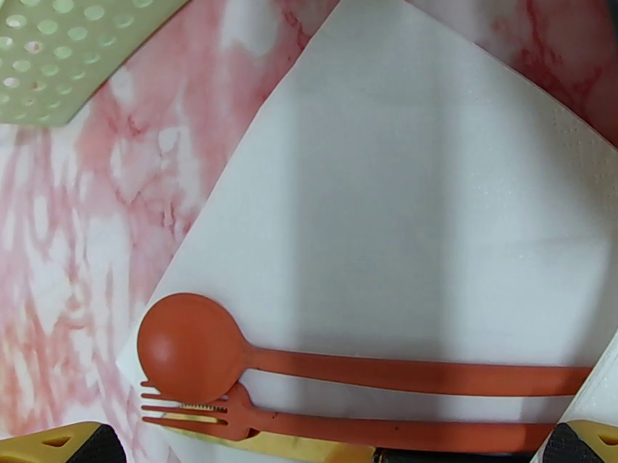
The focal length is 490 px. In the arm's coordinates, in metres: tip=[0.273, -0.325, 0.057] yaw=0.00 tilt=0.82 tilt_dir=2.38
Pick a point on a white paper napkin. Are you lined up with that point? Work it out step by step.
White paper napkin: pixel (411, 203)
Going straight down, the gripper lands at: (403, 391)
Error right in the picture ≈ 0.001 m
Error up in the picture ≈ 0.052 m
Picture right, in the arm's axes = (cos(yaw), sin(yaw)) = (cos(0.00), sin(0.00)) = (1.000, 0.000)
Picture up, in the arm's axes = (-sin(yaw), cos(yaw)) = (0.000, 1.000)
Move = error right · picture right + error up · picture up = 0.001 · (1.000, 0.000) + 0.052 · (0.000, 1.000) = (0.001, 0.052) m
Target = tip + move = (0.273, -0.325) + (0.001, 0.052) = (0.274, -0.273) m
Distance to move = √(0.001² + 0.052²) = 0.052 m
Lined up (within 0.02 m)? 0.052 ≥ 0.02, so no
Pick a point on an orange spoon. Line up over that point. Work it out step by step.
Orange spoon: pixel (193, 348)
Going straight down, the gripper lands at: (403, 391)
Error right in the picture ≈ -0.071 m
Error up in the picture ≈ 0.005 m
Picture right, in the arm's axes = (cos(yaw), sin(yaw)) = (cos(0.00), sin(0.00)) = (1.000, 0.000)
Picture up, in the arm's axes = (-sin(yaw), cos(yaw)) = (0.000, 1.000)
Move = error right · picture right + error up · picture up = -0.071 · (1.000, 0.000) + 0.005 · (0.000, 1.000) = (-0.071, 0.005) m
Target = tip + move = (0.273, -0.325) + (-0.071, 0.005) = (0.202, -0.320) m
Distance to move = √((-0.071)² + 0.005²) = 0.071 m
Lined up already (within 0.02 m)? 0.071 ≥ 0.02, so no
